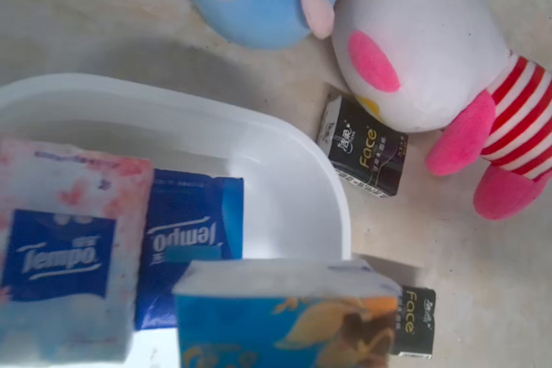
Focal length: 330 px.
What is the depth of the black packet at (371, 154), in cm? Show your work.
Physical span ≈ 6.8 cm
Endpoints: (321, 121), (401, 174)
Apparent span = √((401 − 321)² + (174 − 121)²) = 96 px
Depth = focal length × physical span ÷ apparent span = 330 × 6.8 ÷ 96 = 23.4 cm
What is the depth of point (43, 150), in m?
0.119
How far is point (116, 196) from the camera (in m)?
0.126
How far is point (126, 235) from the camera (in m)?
0.126
